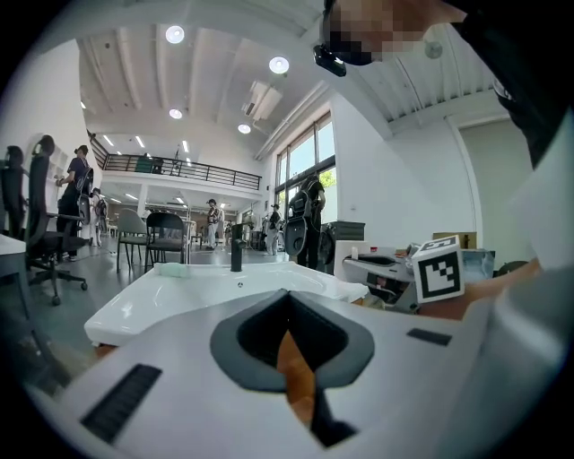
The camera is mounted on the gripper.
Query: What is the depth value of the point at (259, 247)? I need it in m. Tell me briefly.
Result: The point at (259, 247) appears at a camera distance of 5.074m.
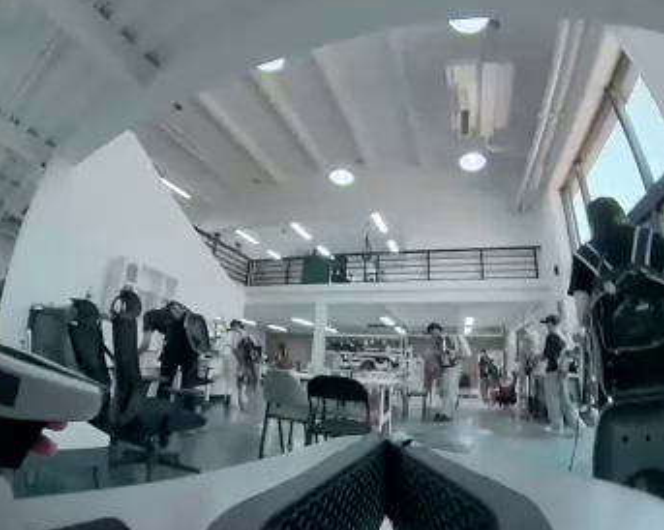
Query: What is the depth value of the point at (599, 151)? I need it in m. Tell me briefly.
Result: The point at (599, 151) appears at a camera distance of 3.242m.
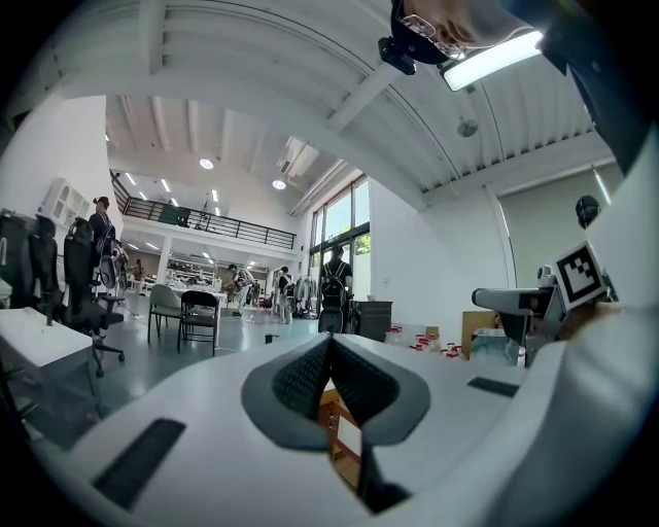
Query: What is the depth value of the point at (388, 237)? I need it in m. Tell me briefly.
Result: The point at (388, 237) appears at a camera distance of 2.875m.
